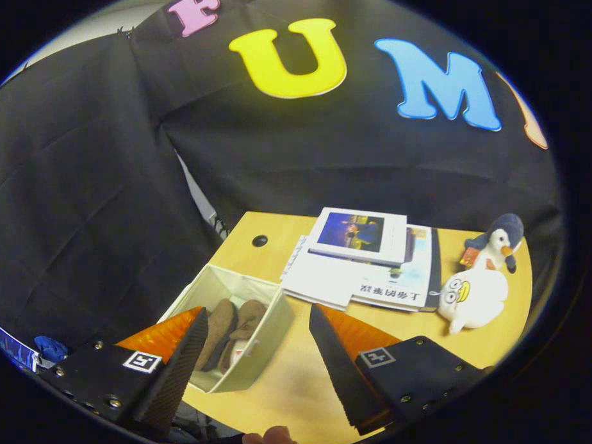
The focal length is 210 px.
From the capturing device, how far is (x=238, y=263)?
0.651 metres

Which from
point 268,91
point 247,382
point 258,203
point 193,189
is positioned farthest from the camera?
point 193,189

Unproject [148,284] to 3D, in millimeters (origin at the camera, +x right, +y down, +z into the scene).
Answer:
(-693, 348, 788)

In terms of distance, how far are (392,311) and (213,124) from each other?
2.926 ft

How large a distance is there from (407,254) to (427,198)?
0.256 metres

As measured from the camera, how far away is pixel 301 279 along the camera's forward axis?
469 mm

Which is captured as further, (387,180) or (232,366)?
(387,180)

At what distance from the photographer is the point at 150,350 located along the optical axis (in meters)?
0.064

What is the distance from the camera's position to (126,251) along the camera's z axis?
684 millimetres

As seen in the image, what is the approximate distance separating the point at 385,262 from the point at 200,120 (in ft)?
2.737

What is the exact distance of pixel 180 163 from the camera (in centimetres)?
89.4

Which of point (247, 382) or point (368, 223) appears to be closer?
point (247, 382)

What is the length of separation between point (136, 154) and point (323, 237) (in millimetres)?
848

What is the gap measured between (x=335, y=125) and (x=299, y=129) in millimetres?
116

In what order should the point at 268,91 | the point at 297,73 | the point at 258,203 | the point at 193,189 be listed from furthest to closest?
the point at 193,189
the point at 258,203
the point at 268,91
the point at 297,73

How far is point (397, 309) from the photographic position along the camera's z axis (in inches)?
16.35

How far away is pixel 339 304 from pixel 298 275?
0.413ft

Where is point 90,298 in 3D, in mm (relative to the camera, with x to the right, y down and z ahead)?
(-833, 371, 496)

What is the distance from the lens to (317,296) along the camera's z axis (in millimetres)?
425

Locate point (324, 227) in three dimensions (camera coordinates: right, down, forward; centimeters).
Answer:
(7.6, 1.7, 55.3)

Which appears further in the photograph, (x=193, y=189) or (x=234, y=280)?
(x=193, y=189)

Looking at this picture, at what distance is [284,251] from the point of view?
25.64 inches

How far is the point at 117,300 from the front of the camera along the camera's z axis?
2.042ft
